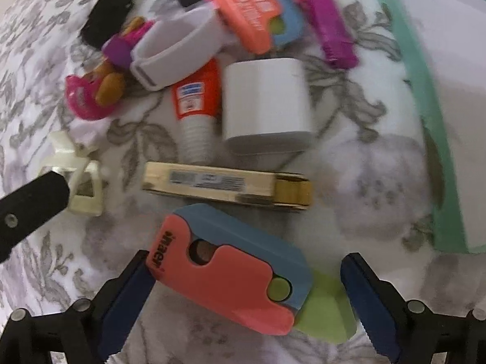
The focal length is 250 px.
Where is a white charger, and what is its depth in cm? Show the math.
Pixel: (267, 112)
Endpoints: (223, 109), (310, 103)
Apparent size = sqrt((310 - 223)^2 + (109 - 103)^2) = 87 px
Actual size ≈ 4.1 cm
Distance from the camera = focal length * actual size / apparent size = 250 * 4.1 / 87 = 11.8 cm
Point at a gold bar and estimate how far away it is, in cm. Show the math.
Pixel: (256, 188)
Endpoints: (226, 202), (228, 168)
Apparent size = sqrt((228 - 226)^2 + (202 - 168)^2) = 34 px
Actual size ≈ 1.5 cm
Distance from the camera = focal length * actual size / apparent size = 250 * 1.5 / 34 = 11.0 cm
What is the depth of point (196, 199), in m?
0.126
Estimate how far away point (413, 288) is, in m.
0.107
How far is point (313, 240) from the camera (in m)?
0.121
